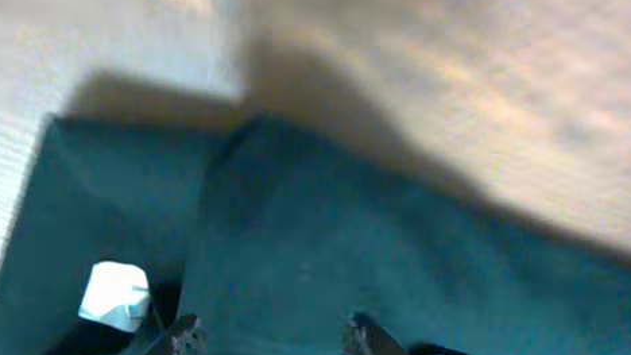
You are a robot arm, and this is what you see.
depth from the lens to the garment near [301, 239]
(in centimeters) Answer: roughly 15.2 cm
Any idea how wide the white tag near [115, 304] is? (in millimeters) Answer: roughly 28 mm
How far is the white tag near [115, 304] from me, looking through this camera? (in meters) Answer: roughly 0.196 m
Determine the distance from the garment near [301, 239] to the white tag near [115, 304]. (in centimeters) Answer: roughly 9.8 cm
